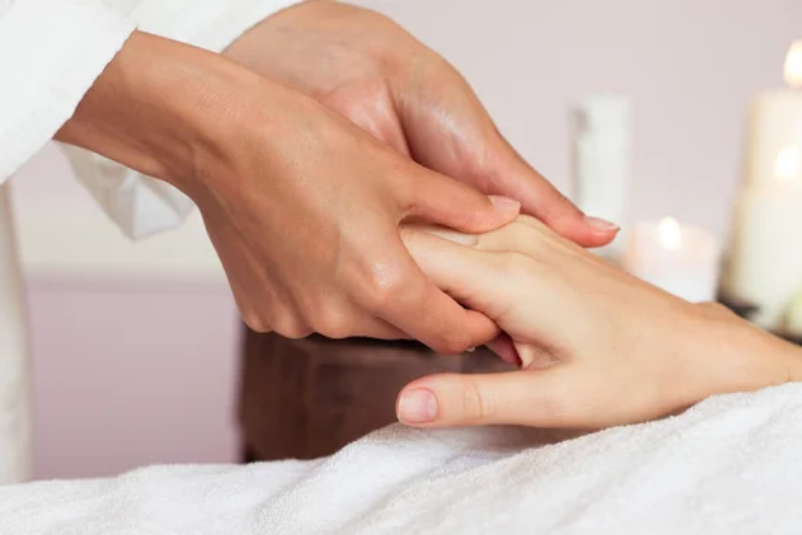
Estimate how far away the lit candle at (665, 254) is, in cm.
104.8
